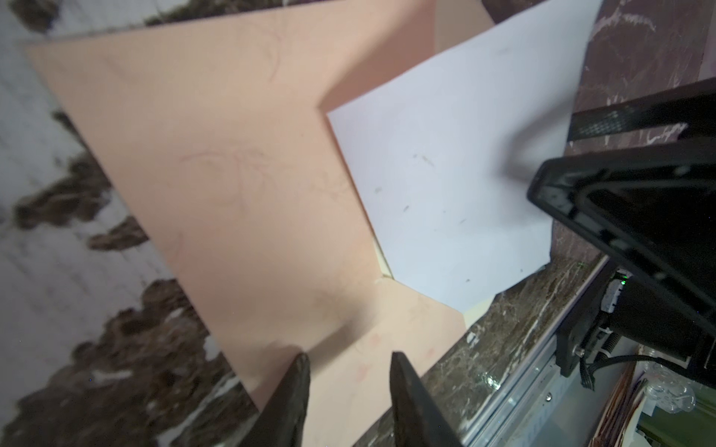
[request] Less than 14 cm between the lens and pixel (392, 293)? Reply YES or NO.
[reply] YES
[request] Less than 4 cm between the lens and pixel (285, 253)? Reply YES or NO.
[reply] NO
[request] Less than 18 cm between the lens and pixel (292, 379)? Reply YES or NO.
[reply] YES
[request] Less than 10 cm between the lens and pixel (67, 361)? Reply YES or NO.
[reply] YES
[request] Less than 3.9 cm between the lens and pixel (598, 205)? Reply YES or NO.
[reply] NO
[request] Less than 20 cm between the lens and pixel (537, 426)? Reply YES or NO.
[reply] NO
